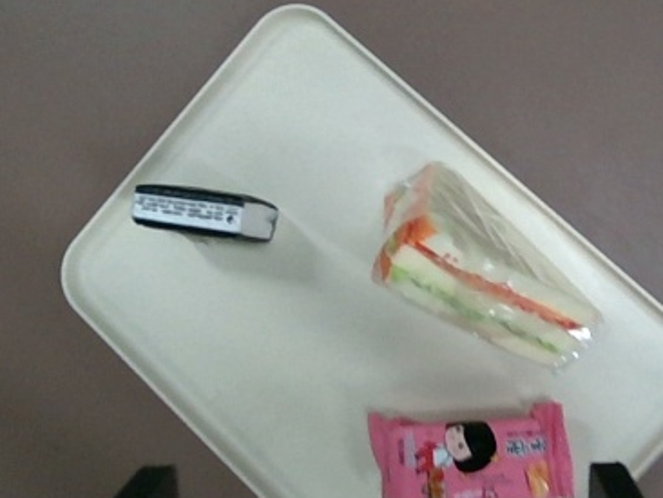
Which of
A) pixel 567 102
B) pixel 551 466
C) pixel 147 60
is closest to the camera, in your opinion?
pixel 551 466

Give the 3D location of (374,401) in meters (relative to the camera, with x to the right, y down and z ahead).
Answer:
(0.029, 0.100, 0.462)

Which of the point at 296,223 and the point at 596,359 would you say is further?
the point at 296,223

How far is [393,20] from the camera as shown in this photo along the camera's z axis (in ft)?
1.532

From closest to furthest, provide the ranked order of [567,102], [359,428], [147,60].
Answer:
[567,102] → [359,428] → [147,60]

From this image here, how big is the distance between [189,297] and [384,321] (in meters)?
0.138

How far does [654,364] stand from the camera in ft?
1.354

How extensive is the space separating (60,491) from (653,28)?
1.678 feet

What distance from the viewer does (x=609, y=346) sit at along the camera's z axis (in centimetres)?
42.1

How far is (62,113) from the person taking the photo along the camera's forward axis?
1.745 ft

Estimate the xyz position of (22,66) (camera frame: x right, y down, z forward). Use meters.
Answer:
(-0.224, -0.135, 0.542)

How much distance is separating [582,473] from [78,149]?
41.1 centimetres

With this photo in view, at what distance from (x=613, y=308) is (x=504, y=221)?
0.088 metres

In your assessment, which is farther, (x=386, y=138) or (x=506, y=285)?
(x=386, y=138)

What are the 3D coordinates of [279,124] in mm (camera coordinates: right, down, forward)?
(-34, -86, 486)

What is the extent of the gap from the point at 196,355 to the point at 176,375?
2.0 centimetres

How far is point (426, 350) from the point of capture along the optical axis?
1.486 feet

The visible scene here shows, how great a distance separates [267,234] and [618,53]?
10.18 inches

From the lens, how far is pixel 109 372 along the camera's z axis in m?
0.514

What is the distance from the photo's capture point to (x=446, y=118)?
0.455 m

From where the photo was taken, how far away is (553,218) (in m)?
0.429

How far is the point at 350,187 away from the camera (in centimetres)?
47.1
